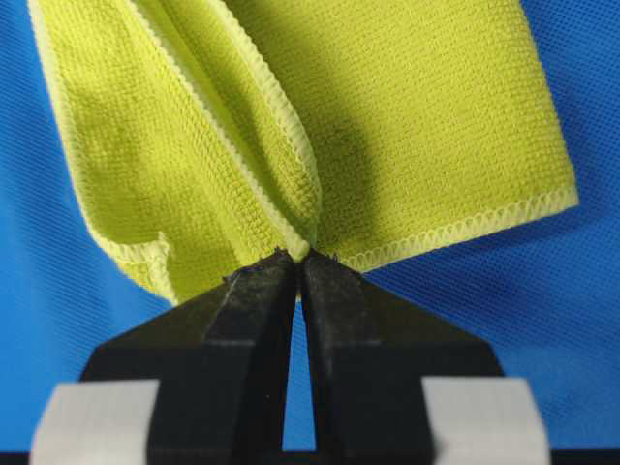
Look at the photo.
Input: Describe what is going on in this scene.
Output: A robot gripper with dark fingertips is at the edge of a folded yellow cloth, with its tips close together and seeming to pinch it. The cloth lies on a blue fabric surface, and part of it is folded over on itself.
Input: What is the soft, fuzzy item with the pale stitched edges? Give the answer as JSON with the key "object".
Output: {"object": "cloth"}
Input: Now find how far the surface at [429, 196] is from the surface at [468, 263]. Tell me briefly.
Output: Estimated: 0.027m.
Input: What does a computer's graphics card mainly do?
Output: It renders images for the display.
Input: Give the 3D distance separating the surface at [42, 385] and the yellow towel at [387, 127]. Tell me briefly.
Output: ~0.146m
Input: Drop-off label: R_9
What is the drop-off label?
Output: The label is R_9.
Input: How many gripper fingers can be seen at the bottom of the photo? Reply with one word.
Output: Two
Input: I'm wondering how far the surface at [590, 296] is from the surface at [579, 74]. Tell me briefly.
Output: Close to 0.066m.
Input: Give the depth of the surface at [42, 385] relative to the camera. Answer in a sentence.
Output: It's roughly 0.217m from the lens.
